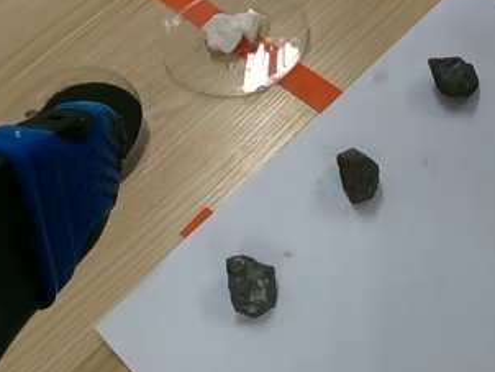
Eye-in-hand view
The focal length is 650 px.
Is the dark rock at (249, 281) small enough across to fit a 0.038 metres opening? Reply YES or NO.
YES
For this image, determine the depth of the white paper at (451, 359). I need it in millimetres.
280 millimetres or so.
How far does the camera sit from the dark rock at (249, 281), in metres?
Somewhere near 0.291 metres.
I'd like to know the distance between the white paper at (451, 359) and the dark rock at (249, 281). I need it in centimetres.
I'd say 9.5 centimetres.
